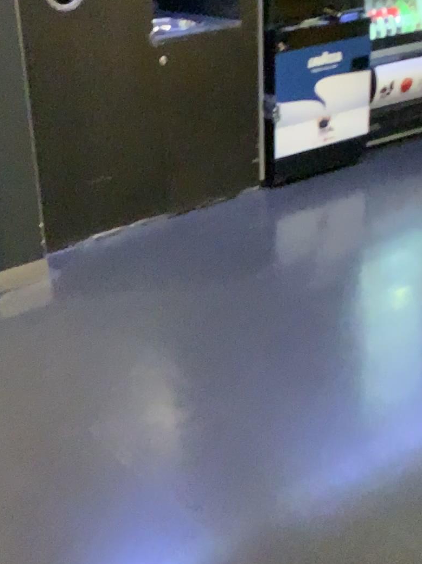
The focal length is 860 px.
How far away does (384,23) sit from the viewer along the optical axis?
15.6ft

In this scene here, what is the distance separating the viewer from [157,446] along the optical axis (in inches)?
96.0

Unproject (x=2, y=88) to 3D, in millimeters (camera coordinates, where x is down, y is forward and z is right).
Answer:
(-732, 3166, -790)

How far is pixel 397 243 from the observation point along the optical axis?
12.0 feet

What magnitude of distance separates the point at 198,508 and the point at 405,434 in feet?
2.11

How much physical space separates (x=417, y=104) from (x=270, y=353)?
8.71ft

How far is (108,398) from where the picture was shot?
2.66 metres

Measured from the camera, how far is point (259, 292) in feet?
10.8

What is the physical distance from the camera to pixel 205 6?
3.94 metres

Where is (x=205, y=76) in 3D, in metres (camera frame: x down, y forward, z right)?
(-0.94, 3.89, -0.02)

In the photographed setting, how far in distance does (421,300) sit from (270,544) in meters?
1.39

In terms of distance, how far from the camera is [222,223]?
12.9ft

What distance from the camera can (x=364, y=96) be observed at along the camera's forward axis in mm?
4611

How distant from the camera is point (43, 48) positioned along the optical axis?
3335 mm

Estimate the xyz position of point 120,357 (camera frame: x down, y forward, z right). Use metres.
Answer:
(0.25, 2.89, -0.30)
